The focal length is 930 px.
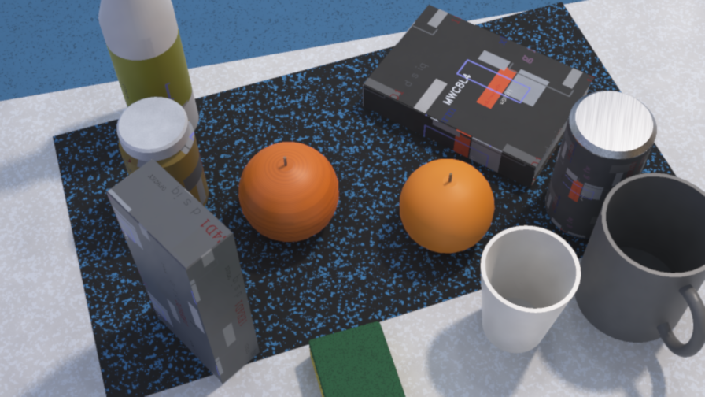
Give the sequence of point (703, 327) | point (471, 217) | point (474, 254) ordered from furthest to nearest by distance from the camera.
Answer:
point (474, 254) > point (471, 217) > point (703, 327)

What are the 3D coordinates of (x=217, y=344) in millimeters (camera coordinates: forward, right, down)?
(669, -97, 105)

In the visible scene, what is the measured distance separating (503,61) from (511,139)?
90mm

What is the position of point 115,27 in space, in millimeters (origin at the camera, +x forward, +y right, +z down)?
(730, -186, -134)

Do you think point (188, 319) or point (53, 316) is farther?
point (53, 316)

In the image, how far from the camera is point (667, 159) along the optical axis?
2.740 feet

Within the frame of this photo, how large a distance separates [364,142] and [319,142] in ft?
0.136

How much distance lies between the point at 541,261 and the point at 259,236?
23.9 cm

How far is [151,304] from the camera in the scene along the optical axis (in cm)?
75.9

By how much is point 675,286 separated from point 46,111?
0.576m

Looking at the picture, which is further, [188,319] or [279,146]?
[279,146]

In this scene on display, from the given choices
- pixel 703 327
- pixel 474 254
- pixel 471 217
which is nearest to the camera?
pixel 703 327

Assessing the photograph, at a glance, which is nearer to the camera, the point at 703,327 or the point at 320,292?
the point at 703,327

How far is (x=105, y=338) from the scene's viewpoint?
74.3 centimetres

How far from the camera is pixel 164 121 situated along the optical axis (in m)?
0.727

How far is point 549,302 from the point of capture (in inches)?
28.53

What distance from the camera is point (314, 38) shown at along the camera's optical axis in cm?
188.9

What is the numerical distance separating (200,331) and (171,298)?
0.104 ft

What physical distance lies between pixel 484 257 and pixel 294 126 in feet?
0.855

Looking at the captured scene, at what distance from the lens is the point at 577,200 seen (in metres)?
0.746

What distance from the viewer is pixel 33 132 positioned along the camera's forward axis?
860 millimetres

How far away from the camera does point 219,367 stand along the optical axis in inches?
27.37

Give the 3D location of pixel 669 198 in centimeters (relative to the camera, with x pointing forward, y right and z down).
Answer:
(71.2, 24.2, 0.0)
